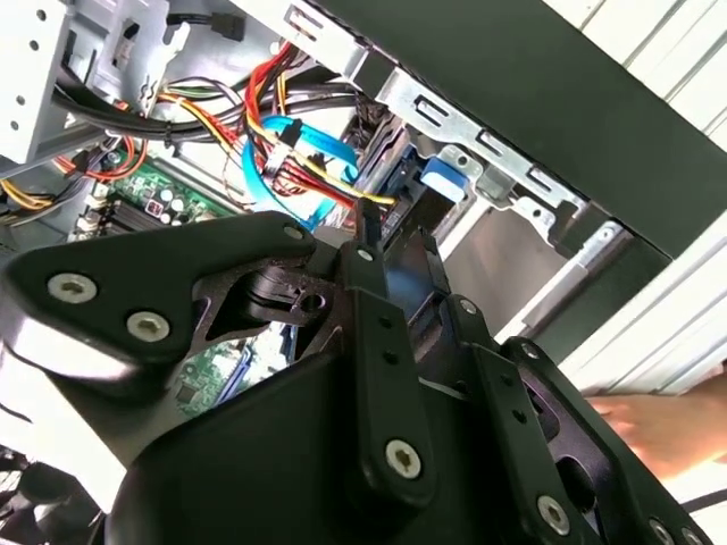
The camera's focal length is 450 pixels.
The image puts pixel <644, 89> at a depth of 5.3 inches.
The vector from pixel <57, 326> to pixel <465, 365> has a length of 3.1 inches.
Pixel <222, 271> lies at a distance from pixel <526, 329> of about 5.3 inches.
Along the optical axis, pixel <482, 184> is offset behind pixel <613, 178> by 1.0 inches.
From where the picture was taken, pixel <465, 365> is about 4.0 inches away.
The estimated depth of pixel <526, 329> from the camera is 7.2 inches.
